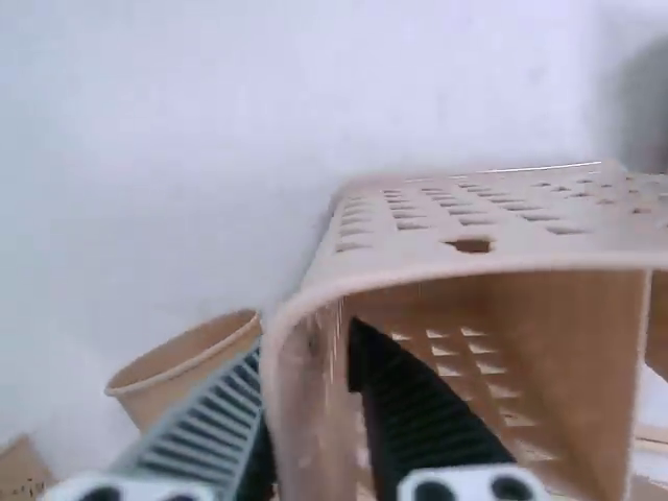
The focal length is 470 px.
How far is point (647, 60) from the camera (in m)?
0.235
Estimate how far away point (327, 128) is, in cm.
24.6
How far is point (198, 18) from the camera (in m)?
0.249
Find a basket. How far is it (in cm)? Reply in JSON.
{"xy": [163, 375], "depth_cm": 18.4}
